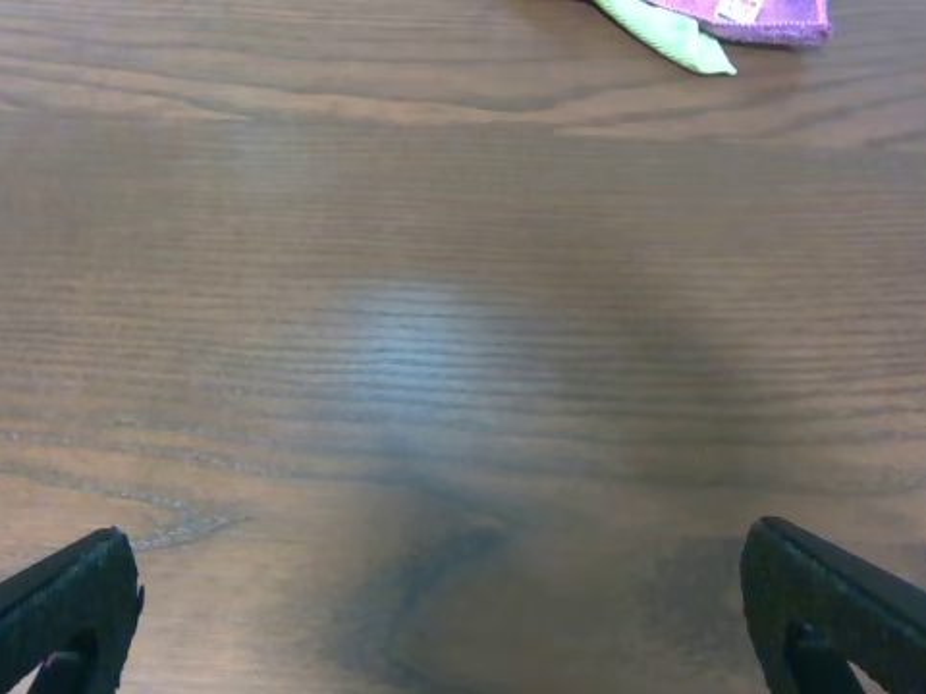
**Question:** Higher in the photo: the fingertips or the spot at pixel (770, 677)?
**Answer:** The fingertips.

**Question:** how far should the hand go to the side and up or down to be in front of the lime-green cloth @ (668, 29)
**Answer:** Right by 4.7 inches / up by 3.4 inches.

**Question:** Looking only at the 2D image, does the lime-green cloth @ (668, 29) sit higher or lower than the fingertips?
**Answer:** Higher.

